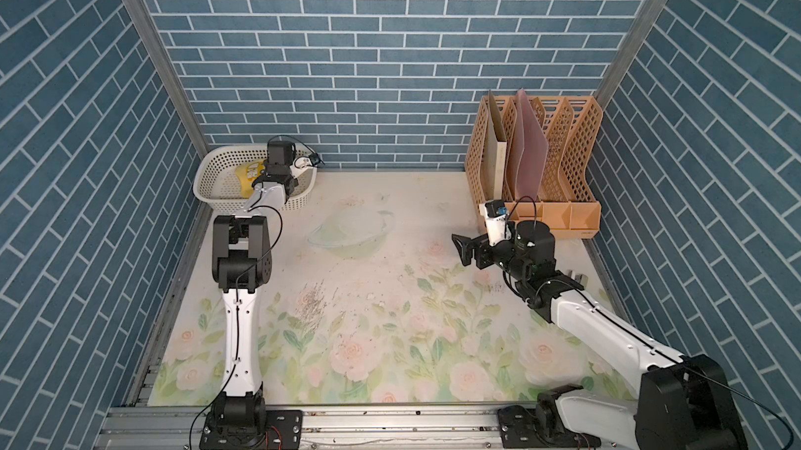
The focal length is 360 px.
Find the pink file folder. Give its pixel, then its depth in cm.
(528, 145), 93.7 cm
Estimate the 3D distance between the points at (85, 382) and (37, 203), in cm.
35.8
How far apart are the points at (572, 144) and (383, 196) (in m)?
0.625
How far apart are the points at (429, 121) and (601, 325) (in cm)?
74.6
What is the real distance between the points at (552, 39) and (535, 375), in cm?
81.9
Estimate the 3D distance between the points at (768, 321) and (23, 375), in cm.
122.9
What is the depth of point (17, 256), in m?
0.573
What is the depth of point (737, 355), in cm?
66.8
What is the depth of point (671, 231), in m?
0.819
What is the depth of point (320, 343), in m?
0.868
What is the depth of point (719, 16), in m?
0.705
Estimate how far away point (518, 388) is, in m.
0.812
